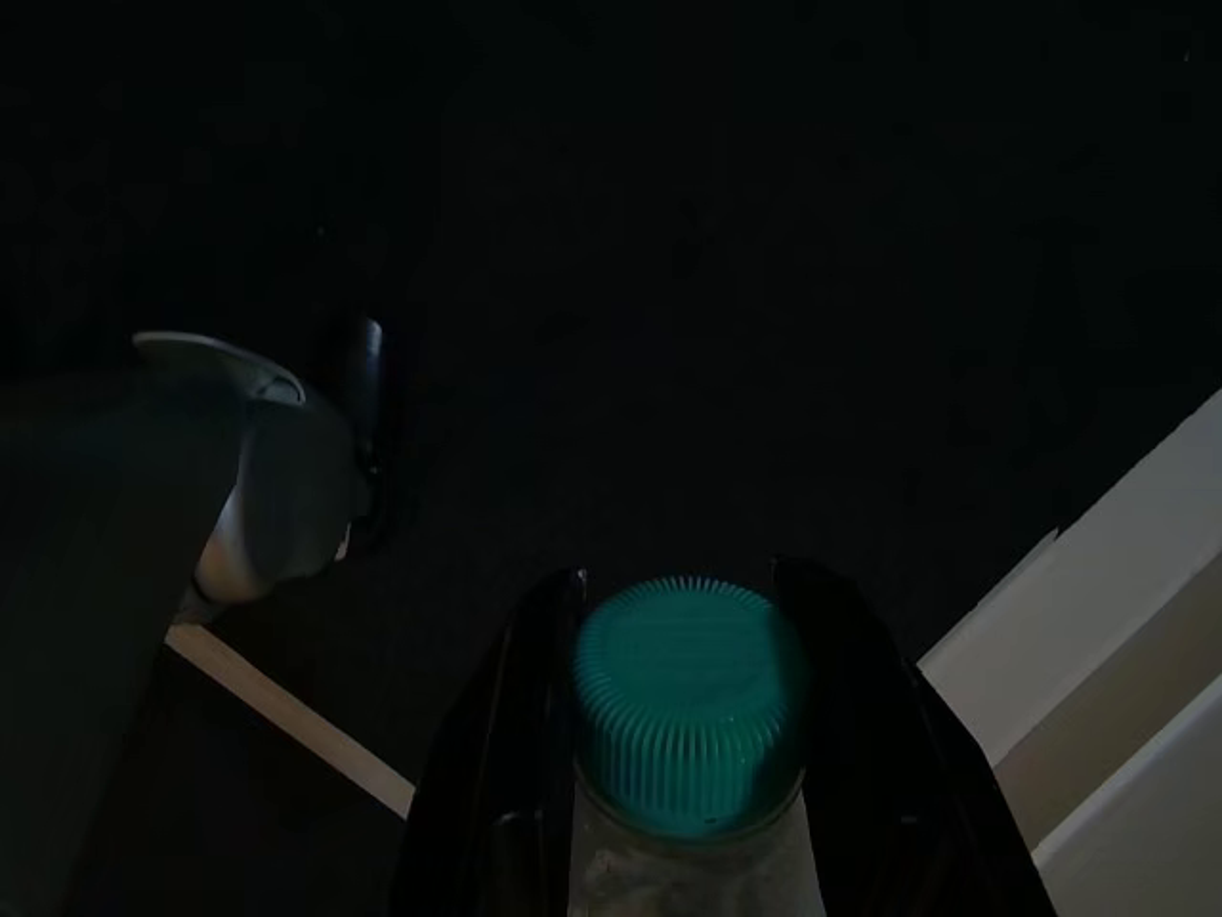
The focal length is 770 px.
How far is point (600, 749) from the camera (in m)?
0.081
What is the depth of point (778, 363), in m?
0.656
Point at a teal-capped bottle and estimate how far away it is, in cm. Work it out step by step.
Pixel: (690, 667)
Edges: (577, 746), (802, 746)
Span in the image = 802 - 577 = 225 px
Physical span: about 2.4 cm
Depth = focal length * physical span / span in the image = 770 * 2.4 / 225 = 8.2 cm
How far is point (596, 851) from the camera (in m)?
0.084
